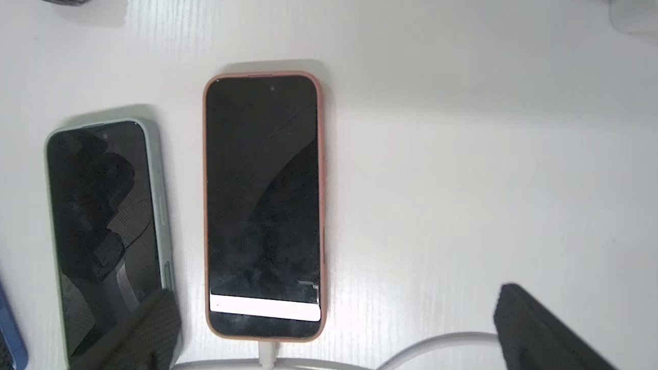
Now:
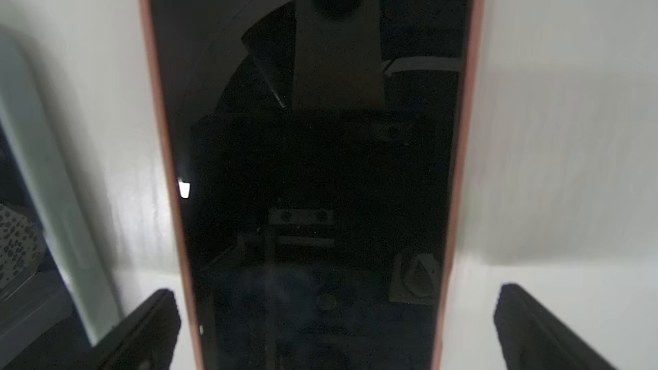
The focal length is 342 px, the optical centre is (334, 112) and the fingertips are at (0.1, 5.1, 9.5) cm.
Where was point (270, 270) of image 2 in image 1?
[243, 225]
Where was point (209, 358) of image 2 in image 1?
[211, 284]
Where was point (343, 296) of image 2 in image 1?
[275, 240]
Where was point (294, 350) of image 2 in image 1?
[252, 275]
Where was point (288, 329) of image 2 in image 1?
[250, 260]
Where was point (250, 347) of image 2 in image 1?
[231, 271]
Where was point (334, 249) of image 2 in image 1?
[271, 213]
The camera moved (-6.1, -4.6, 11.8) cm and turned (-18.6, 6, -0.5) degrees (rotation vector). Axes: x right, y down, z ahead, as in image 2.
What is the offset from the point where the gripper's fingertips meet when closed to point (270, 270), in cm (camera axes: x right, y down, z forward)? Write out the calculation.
Same point in image 1: (243, 225)
Lens distortion: small
Corrected for the turn = (243, 225) rotated by (18.6, -6, 0.5) degrees = (208, 111)
Parallax in y = 111 - 270 = -159 px
Pixels from centre = 111 - 112 = -1 px
Depth = (focal length · move down - pixels from centre · move ahead) / parallax = (342 · (-4.6) - (-1) · 11.8) / (-159) = (-1573.2 - (-11.8)) / (-159) = -1561.4 / (-159) = 9.8 cm
Right of the camera ≈ -1.8 cm
Down from the camera ≈ 4.2 cm
From the fingertips = (right, down, depth) - fingertips = (-1.8, 4.2, 9.8) - (0.1, 5.1, 9.5) = (-1.9, -0.9, 0.3) cm
Would closing now pinch that exact spot? maybe
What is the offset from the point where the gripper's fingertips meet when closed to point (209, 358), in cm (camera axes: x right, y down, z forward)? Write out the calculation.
Same point in image 1: (211, 284)
Lens distortion: small
Corrected for the turn = (211, 284) rotated by (18.6, -6, 0.5) degrees = (182, 164)
Parallax in y = 164 - 358 = -194 px
Pixels from centre = 164 - 112 = 52 px
Depth = (focal length · move down - pixels from centre · move ahead) / parallax = (342 · (-4.6) - 52 · 11.8) / (-194) = (-1573.2 - 613.6) / (-194) = -2186.8 / (-194) = 11.3 cm
Right of the camera ≈ -4.1 cm
Down from the camera ≈ 7.6 cm
From the fingertips = (right, down, depth) - fingertips = (-4.1, 7.6, 11.3) - (0.1, 5.1, 9.5) = (-4.2, 2.5, 1.8) cm
Would closing now pinch that exact spot? no
